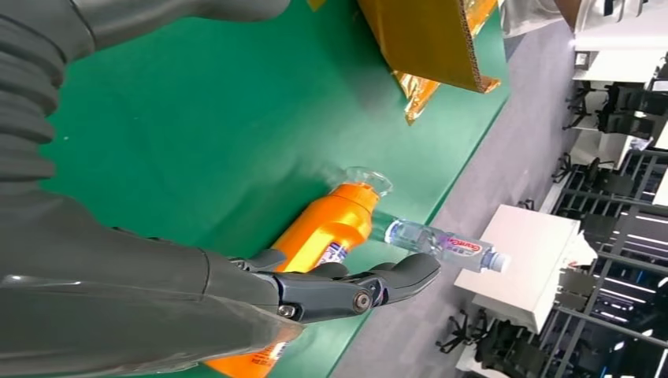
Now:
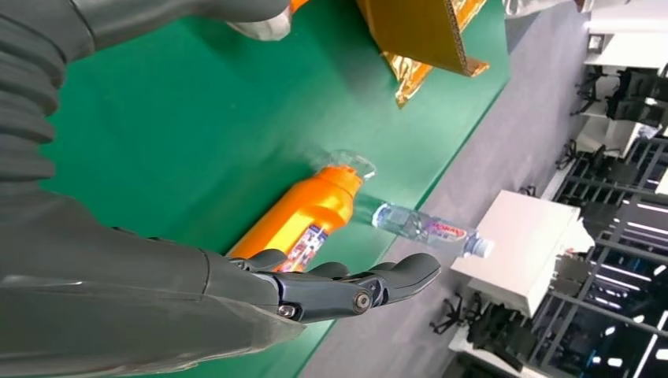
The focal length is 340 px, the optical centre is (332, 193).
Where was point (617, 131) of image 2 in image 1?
[609, 144]
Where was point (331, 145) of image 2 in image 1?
[346, 162]
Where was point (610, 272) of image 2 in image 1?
[614, 285]
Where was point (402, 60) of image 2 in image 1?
[410, 78]
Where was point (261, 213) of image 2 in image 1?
[280, 231]
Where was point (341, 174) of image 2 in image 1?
[358, 191]
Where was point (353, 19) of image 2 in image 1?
[365, 39]
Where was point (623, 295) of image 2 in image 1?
[629, 309]
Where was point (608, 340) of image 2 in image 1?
[618, 356]
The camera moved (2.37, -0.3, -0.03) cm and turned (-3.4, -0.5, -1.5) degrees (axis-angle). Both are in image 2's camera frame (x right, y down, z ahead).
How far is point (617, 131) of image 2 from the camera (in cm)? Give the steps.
Match in image 1: (609, 144)
Lens distortion: small
Corrected for the turn = (609, 144) rotated by (3.4, 0.5, 1.5) degrees = (618, 130)
Shift in x = 618 - 617 = 1 px, too small to triangulate
Depth by eye: about 379.3 cm
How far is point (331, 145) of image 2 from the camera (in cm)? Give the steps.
Match in image 1: (346, 162)
Lens distortion: small
Corrected for the turn = (346, 162) rotated by (3.4, 0.5, 1.5) degrees = (350, 142)
Shift in x = 350 - 331 = 19 px
Pixels from centre = 350 - 332 = 18 px
Depth = (focal length * move right - pixels from centre * move ahead) / shift = (340 * 2.37 - 18 * (-0.03)) / 19 = (805.8 - (-0.54)) / 19 = 806.34 / 19 = 42.4 cm
